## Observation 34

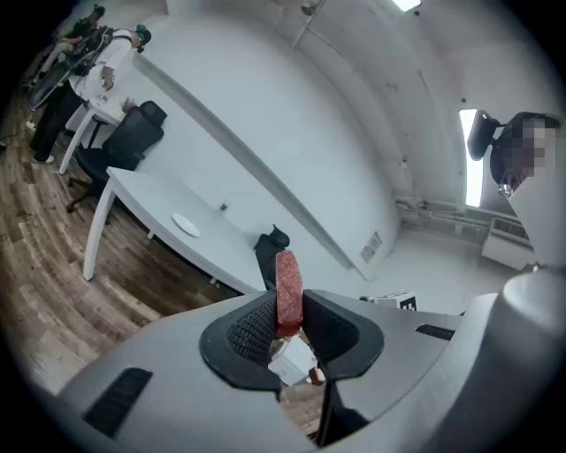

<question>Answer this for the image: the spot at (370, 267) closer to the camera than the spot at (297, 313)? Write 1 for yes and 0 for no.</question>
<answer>0</answer>
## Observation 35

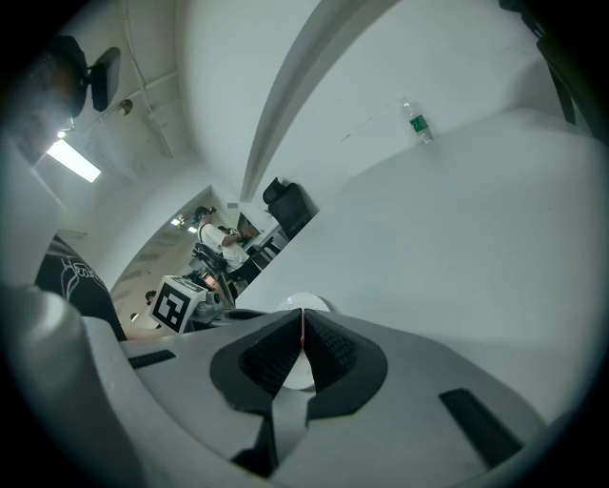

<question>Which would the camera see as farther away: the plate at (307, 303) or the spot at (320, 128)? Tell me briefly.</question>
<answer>the spot at (320, 128)</answer>
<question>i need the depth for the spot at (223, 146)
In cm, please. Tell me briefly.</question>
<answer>Its depth is about 136cm.</answer>
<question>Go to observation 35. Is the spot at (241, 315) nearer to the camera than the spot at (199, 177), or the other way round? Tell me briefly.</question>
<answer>The spot at (241, 315) is nearer.</answer>
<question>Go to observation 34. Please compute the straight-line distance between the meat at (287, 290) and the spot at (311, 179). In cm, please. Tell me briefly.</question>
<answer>It's about 158cm.</answer>
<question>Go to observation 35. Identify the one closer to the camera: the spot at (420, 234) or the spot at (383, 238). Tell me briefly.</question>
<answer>The spot at (420, 234).</answer>
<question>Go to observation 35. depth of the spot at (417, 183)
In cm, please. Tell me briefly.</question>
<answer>Estimated at 28cm.</answer>
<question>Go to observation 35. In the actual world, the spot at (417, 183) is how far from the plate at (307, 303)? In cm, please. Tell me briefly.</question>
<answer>It's about 36cm.</answer>
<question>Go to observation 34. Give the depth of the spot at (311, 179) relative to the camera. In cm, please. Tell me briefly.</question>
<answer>Around 153cm.</answer>
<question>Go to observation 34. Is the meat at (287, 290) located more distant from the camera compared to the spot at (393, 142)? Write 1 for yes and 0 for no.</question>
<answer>0</answer>
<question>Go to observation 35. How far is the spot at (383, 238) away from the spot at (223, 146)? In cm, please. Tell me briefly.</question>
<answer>I get 191cm.</answer>
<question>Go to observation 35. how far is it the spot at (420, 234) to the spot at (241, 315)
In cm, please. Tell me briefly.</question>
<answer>roughly 30cm</answer>
